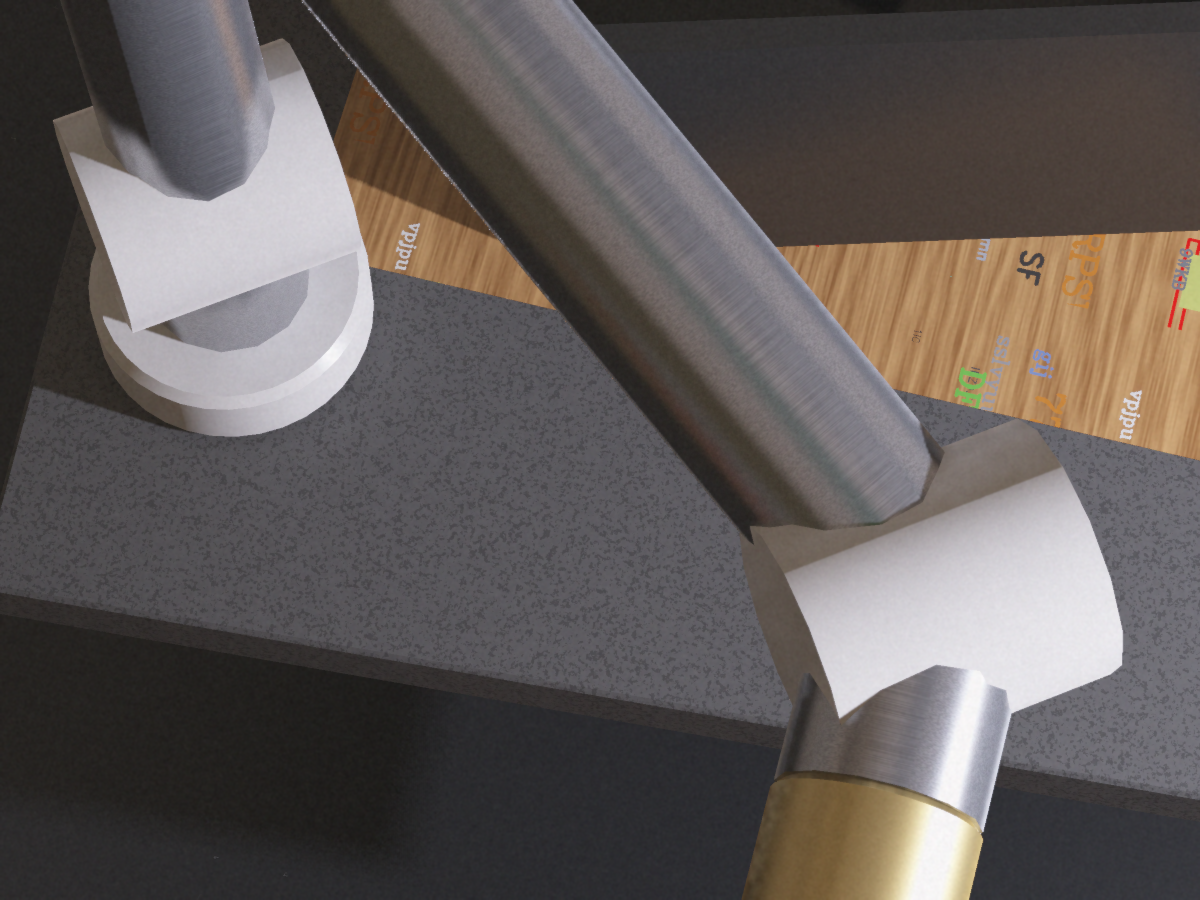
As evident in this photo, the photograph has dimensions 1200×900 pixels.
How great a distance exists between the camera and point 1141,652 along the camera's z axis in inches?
63.41

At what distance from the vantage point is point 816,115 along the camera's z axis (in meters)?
1.579

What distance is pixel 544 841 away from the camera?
2.216 m

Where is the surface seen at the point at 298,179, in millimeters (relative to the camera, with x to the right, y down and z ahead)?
(-115, -103, 1531)

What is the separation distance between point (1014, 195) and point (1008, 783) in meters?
0.241

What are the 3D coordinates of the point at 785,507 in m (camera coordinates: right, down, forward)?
(0.058, 0.018, 1.261)

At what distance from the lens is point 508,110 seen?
1.258 metres

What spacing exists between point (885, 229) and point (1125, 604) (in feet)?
0.615

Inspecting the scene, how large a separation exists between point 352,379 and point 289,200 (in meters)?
0.146

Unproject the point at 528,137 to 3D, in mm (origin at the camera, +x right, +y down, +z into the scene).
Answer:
(-22, -98, 1258)

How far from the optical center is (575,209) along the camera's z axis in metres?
1.258

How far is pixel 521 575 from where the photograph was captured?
1627 mm

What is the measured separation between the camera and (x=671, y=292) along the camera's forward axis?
4.123 feet

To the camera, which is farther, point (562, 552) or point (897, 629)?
point (562, 552)

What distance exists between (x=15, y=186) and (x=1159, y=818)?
763 millimetres

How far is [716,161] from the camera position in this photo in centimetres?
161.2

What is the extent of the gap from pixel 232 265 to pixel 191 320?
0.236ft

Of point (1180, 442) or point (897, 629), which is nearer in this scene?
point (897, 629)

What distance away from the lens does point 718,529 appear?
163.4cm

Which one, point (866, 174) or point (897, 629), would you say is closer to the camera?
point (897, 629)

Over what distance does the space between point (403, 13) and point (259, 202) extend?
0.282m
